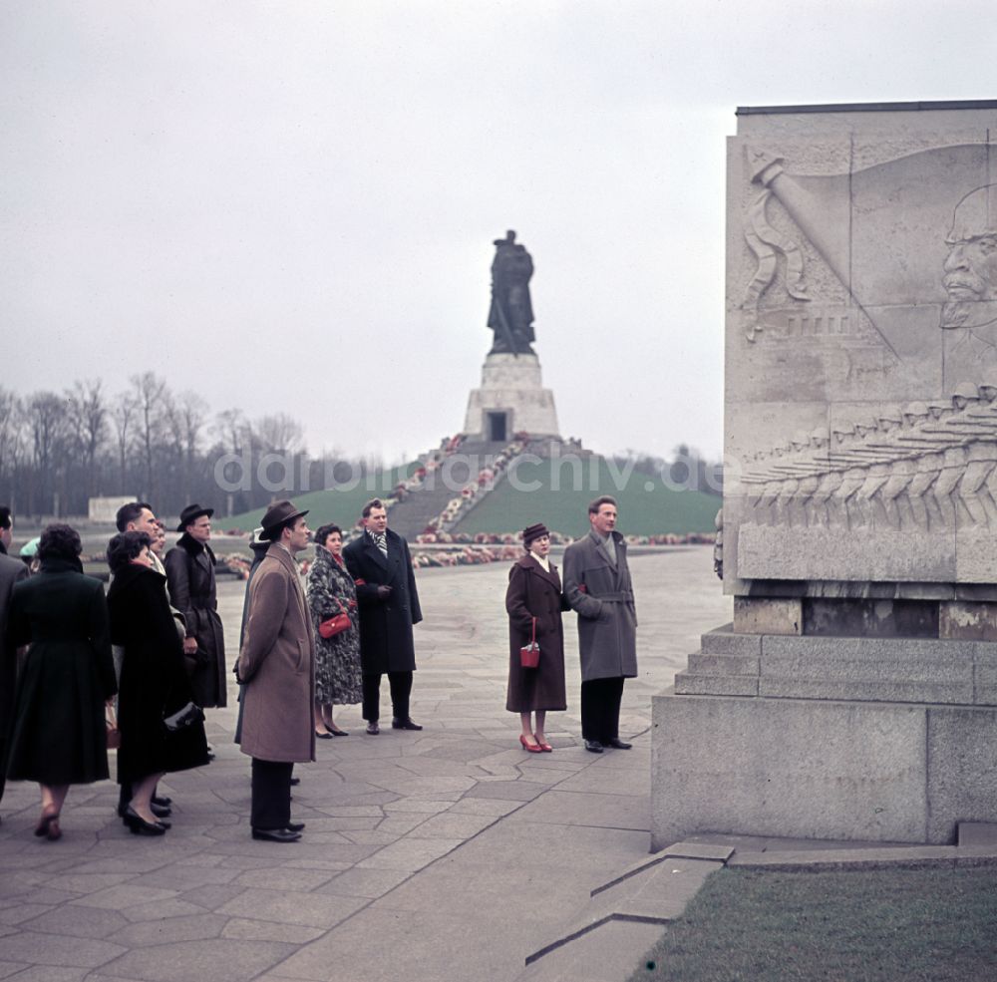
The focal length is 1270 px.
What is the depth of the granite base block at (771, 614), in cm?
617.6
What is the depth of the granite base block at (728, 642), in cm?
603.5
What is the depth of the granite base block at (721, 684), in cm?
588.3
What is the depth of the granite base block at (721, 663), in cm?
596.1
